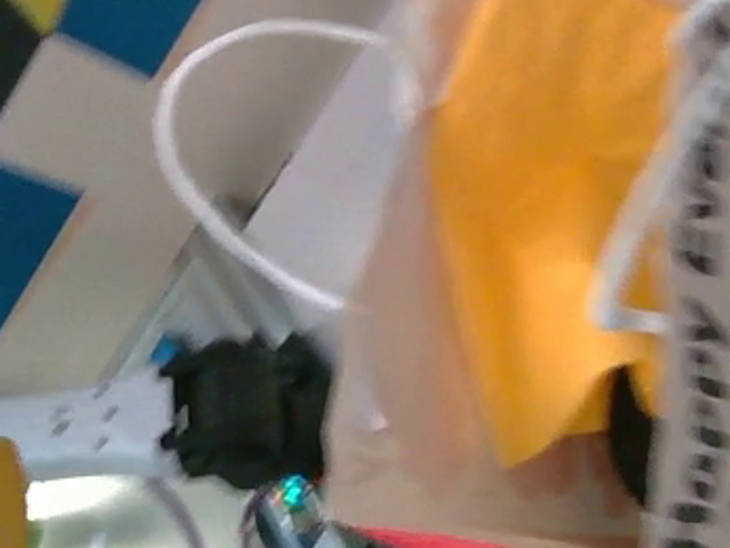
### Camera view: the takeout coffee at (636, 443) left or right of the gripper?
A) left
B) right
B

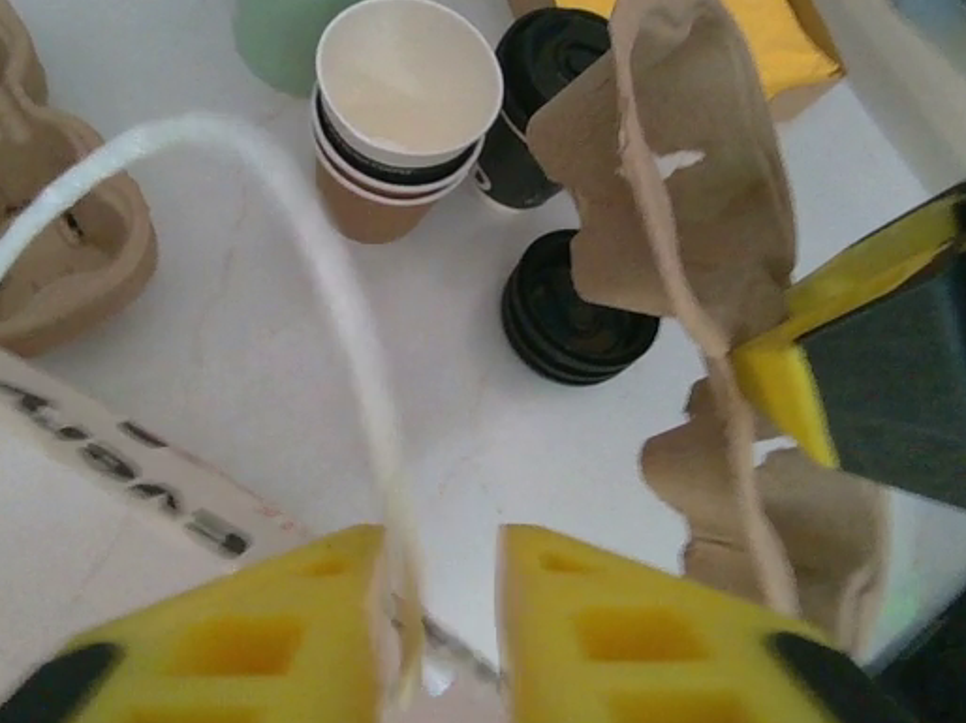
### Camera view: the brown pulp cup carrier at (701, 177) left or right of the gripper?
A) right
B) left
A

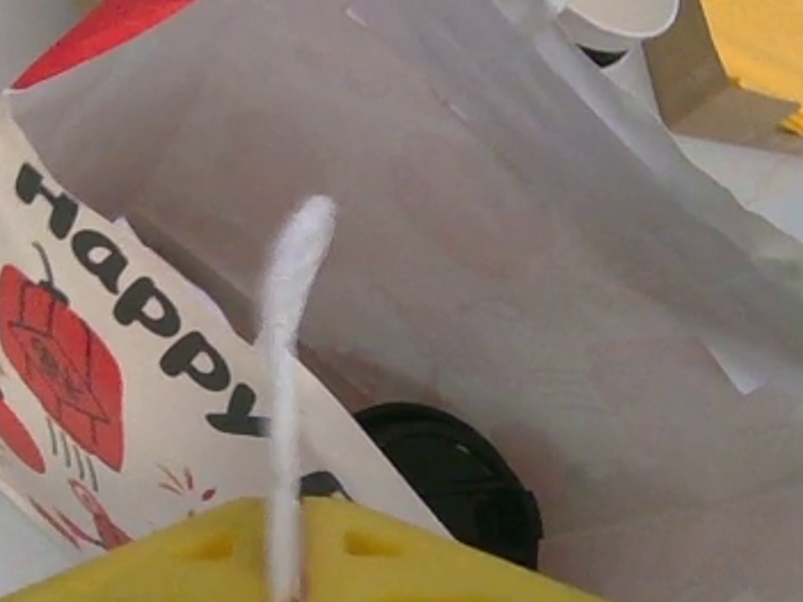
### Camera view: the paper bag at (456, 143) left or right of the gripper?
A) right
B) left
A

